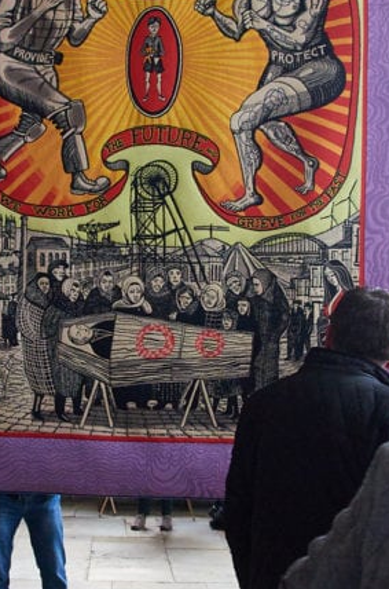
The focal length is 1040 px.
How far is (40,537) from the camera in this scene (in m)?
4.36

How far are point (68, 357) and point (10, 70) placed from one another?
87 centimetres

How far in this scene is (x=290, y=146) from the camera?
10.3ft

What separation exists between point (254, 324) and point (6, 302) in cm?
73

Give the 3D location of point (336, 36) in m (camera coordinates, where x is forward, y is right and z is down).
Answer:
(3.16, 0.42, -0.77)

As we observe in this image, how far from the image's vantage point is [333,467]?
2486mm

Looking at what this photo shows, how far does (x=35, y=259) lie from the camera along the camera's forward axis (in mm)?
3064

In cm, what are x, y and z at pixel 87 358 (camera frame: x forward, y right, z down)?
(305, -32, 19)

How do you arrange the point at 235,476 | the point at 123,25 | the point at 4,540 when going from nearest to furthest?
the point at 235,476, the point at 123,25, the point at 4,540

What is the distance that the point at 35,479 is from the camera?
301 centimetres

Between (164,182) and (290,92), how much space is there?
460 mm

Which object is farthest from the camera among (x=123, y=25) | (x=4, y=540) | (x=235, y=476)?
(x=4, y=540)

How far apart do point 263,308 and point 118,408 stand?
1.68 feet

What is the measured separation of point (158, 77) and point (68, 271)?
63 cm

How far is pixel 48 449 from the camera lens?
3.02 metres

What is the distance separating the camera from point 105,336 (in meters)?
3.06

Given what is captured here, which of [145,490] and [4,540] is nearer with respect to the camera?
[145,490]

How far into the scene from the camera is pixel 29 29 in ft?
10.1

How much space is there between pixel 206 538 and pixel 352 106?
5225mm

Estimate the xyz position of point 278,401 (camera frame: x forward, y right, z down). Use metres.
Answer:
(2.56, 0.20, 0.26)

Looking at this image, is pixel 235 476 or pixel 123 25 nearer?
pixel 235 476

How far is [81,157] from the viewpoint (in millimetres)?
3076
